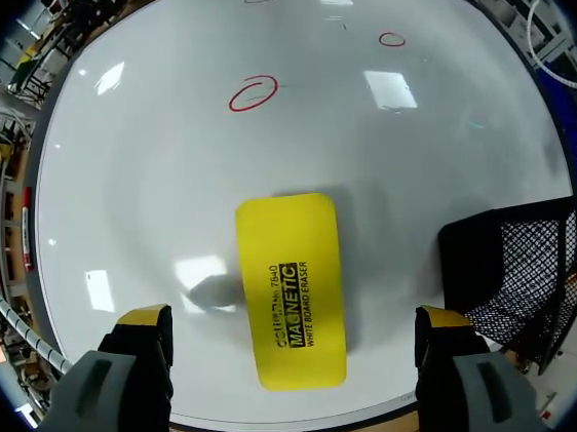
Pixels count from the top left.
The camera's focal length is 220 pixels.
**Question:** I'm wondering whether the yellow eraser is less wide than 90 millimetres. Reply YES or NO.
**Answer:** YES.

